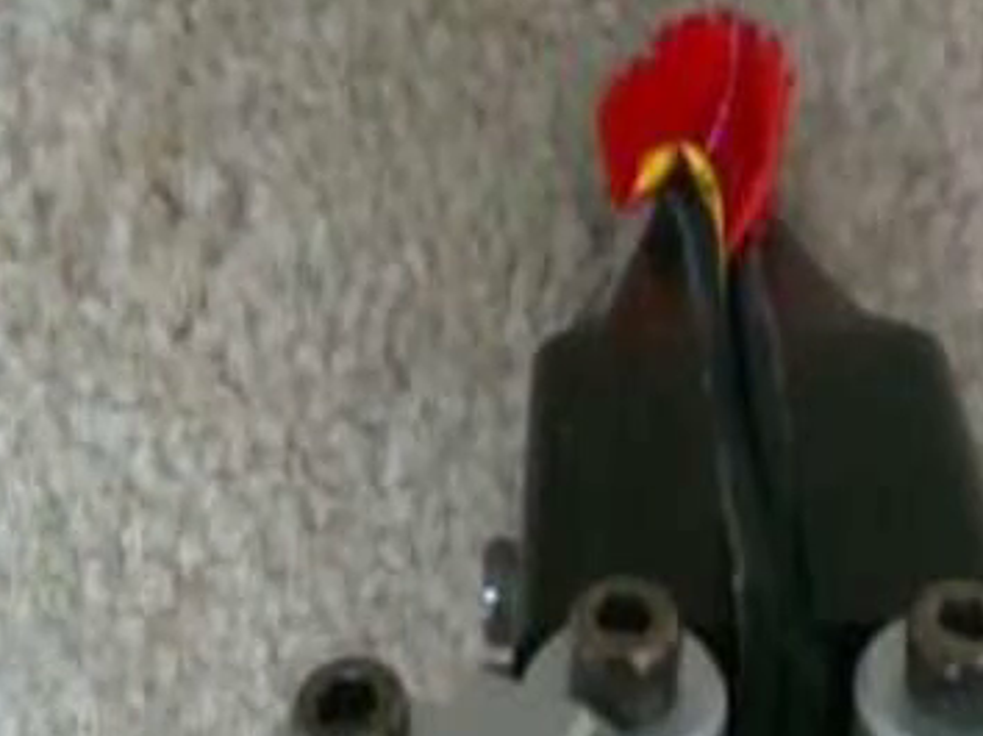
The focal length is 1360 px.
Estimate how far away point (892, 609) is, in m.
0.097
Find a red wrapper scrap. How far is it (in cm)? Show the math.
Pixel: (698, 118)
Edges: (605, 83), (780, 153)
Size in pixels = √((780 - 605)² + (153 - 83)²) = 188 px
Actual size ≈ 1.7 cm
Depth = focal length · actual size / size in pixels = 1360 · 1.7 / 188 = 12.3 cm
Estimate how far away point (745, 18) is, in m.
0.131
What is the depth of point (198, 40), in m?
0.135
